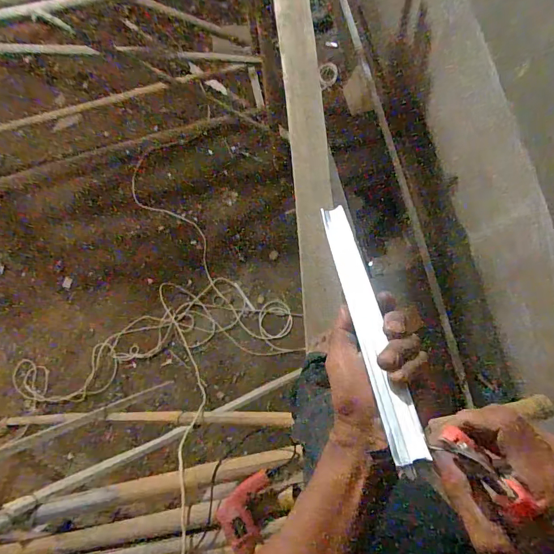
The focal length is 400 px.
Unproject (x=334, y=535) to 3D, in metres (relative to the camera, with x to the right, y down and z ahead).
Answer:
(0.042, 0.190, 0.295)

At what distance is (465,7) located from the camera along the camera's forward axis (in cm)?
43.0

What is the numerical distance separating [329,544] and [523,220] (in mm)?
382

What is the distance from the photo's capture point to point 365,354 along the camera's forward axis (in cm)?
33.5

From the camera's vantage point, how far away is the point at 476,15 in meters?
0.42

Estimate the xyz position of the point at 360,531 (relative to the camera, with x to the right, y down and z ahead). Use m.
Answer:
(0.062, 0.189, 0.299)

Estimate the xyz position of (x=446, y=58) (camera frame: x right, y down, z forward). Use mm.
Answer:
(195, -252, 463)

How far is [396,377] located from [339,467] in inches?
3.35

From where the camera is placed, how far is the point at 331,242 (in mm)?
432

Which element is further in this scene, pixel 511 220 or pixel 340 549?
pixel 511 220

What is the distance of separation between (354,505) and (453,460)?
91mm

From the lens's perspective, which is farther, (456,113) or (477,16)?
(456,113)

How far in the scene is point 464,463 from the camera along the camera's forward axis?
0.25m

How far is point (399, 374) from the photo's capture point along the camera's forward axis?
0.998 ft

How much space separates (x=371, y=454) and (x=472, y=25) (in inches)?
17.48

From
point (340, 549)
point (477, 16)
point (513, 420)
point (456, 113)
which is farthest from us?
point (456, 113)

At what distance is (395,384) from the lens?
0.30m

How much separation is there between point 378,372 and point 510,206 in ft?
0.89

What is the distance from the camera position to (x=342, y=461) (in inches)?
12.50

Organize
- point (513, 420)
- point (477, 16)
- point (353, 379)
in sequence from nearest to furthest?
1. point (513, 420)
2. point (353, 379)
3. point (477, 16)

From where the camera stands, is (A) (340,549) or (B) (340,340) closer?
(A) (340,549)

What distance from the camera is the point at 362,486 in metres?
0.31
